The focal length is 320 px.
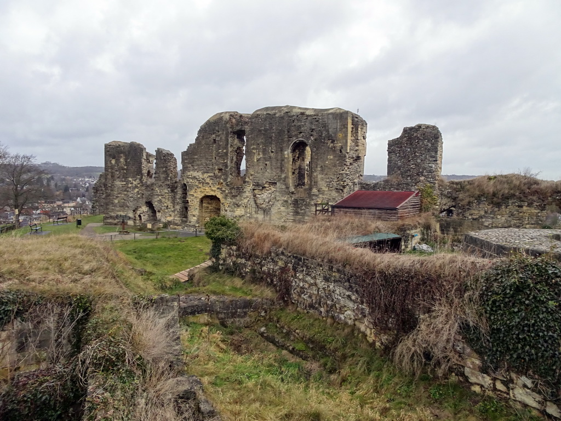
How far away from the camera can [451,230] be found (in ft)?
46.6

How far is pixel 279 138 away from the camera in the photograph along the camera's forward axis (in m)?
18.5

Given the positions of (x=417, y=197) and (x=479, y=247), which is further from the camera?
(x=417, y=197)

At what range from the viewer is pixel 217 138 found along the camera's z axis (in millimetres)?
20641

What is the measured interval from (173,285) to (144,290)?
1.63m

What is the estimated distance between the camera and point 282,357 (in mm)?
7199

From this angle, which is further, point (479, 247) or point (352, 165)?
point (352, 165)

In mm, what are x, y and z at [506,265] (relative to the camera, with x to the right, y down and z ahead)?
(3457, 842, 4848)

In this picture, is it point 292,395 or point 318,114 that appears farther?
point 318,114

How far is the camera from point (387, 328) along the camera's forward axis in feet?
20.1

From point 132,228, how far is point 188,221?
4.74 metres

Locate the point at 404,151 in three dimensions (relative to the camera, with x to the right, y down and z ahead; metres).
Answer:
(6.51, -3.10, 16.69)

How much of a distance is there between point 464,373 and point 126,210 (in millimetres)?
25080

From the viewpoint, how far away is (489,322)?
471cm

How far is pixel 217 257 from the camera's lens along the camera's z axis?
1149 centimetres

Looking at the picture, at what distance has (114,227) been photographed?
78.8 ft

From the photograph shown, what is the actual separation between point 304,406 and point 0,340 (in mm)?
5012

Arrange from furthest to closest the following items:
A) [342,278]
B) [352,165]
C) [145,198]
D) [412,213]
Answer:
[145,198], [352,165], [412,213], [342,278]

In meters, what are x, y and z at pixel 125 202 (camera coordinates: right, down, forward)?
(-12.13, -0.67, 24.84)

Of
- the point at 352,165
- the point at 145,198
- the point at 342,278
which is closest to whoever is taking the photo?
the point at 342,278

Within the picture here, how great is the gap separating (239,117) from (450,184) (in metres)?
13.0

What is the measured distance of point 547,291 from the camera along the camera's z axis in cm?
434

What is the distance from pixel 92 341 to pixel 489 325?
19.6 ft
